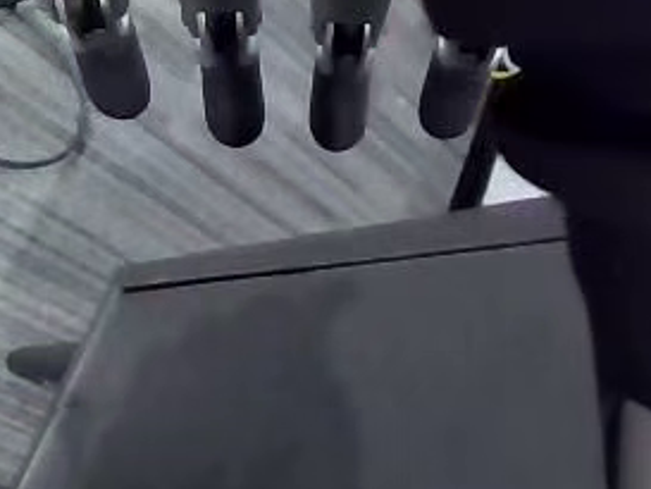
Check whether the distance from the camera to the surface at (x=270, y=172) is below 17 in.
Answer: nope
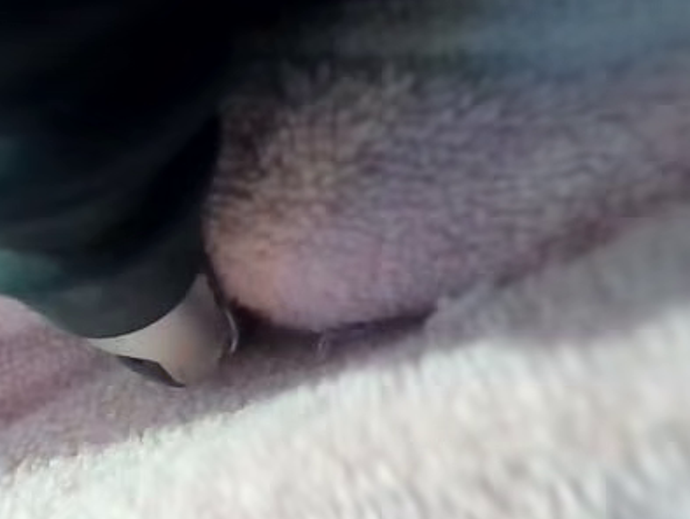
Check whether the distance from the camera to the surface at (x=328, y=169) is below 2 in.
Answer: nope
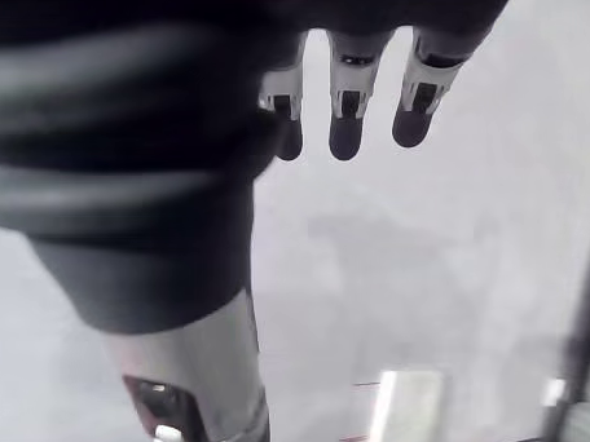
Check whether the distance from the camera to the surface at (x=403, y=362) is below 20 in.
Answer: yep
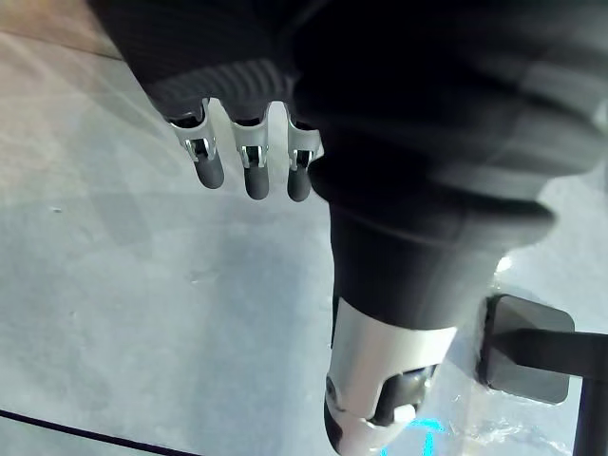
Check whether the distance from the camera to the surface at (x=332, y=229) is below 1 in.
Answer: nope
